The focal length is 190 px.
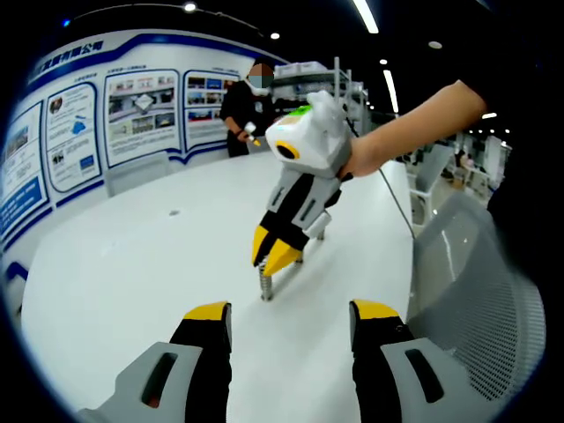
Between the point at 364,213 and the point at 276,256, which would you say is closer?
the point at 276,256

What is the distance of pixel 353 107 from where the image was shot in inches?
113.78

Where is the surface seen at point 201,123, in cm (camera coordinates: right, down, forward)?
(-111.7, -120.6, 204.7)

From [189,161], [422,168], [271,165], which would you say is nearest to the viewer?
[271,165]

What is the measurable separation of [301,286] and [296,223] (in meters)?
0.123

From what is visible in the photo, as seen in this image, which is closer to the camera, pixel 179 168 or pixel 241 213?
pixel 241 213

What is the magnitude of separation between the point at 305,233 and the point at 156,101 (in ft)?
7.617

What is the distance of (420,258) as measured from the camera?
0.318 m

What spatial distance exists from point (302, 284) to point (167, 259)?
0.853 ft

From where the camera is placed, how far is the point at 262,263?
0.226 metres

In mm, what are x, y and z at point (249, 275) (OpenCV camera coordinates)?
(-60, 96, 288)

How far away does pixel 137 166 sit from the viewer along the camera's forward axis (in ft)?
2.516

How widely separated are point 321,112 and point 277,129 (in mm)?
46

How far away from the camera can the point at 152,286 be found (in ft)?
0.787

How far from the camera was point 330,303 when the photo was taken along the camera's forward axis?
0.238m

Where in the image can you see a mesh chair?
[475,290]

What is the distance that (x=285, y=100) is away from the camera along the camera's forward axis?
91.17 inches

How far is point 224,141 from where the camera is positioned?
8.029 feet
